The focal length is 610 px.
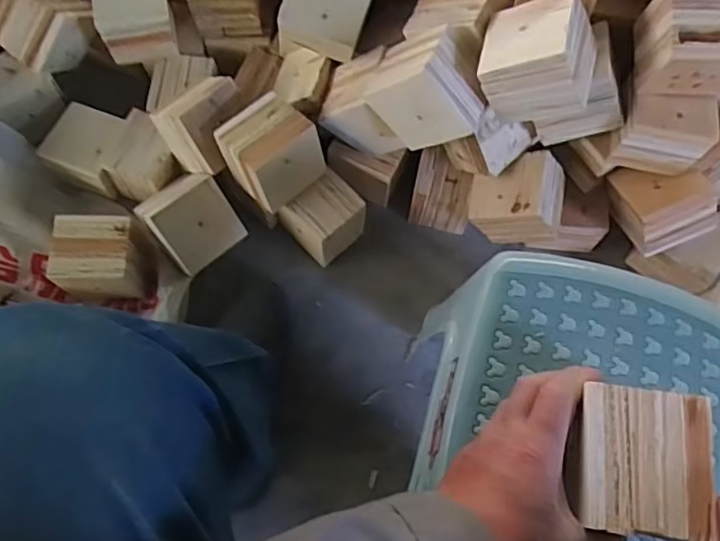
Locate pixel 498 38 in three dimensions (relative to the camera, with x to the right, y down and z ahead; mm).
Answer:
(148, -248, 655)

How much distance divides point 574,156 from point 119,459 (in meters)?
0.68

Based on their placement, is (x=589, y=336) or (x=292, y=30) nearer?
(x=589, y=336)

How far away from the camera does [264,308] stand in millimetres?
840

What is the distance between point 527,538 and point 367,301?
1.708 ft

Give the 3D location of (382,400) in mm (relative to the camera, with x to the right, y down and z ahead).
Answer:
(30, 170, 803)

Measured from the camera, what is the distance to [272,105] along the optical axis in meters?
0.77

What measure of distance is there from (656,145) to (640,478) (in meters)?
0.46

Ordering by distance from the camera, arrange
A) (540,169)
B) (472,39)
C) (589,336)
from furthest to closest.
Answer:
(540,169) → (472,39) → (589,336)

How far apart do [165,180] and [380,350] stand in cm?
37.8

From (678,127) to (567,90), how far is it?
6.24 inches

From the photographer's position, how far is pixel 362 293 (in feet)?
2.87

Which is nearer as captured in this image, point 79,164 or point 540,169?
point 540,169

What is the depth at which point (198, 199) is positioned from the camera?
2.630ft

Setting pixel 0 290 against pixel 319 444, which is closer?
pixel 319 444

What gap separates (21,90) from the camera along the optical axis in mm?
944

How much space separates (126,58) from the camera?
0.91 metres

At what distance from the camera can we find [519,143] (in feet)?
2.49

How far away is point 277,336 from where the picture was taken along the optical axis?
803 millimetres

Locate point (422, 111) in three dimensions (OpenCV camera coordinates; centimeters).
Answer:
(6.8, -17.4, 67.3)

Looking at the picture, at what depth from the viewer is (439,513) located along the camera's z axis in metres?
0.36

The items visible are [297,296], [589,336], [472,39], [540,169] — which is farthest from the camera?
[297,296]

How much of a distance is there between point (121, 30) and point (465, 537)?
31.82 inches
